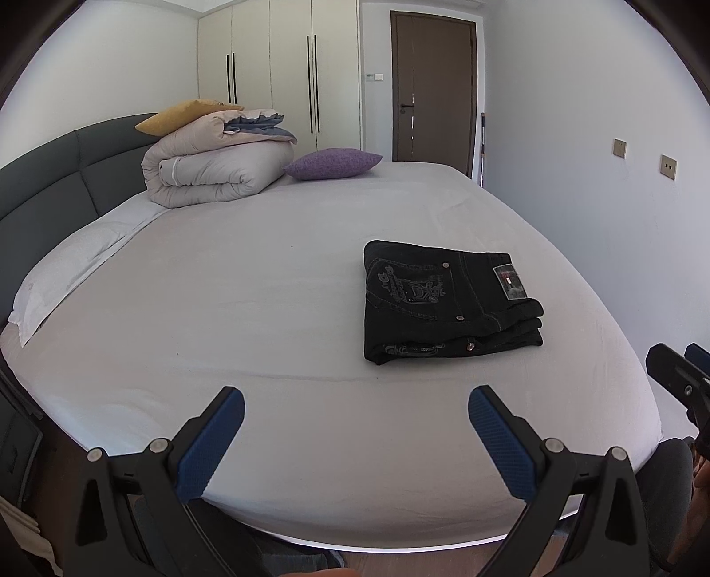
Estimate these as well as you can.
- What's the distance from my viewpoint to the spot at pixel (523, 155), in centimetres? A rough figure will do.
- 181 centimetres
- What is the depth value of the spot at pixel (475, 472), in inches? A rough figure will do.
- 8 inches
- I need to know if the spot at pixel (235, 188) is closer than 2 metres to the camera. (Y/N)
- Y
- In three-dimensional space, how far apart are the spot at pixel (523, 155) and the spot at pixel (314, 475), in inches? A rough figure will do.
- 105 inches
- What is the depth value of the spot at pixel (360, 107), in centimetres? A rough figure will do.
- 200 centimetres
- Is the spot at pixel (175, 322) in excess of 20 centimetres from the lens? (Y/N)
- Y
